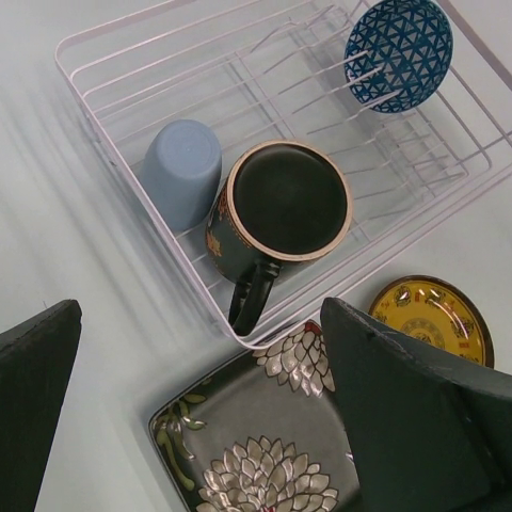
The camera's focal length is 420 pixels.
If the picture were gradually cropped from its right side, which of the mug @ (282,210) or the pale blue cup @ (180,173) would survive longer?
the pale blue cup

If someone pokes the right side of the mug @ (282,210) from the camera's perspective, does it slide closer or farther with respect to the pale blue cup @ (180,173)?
closer

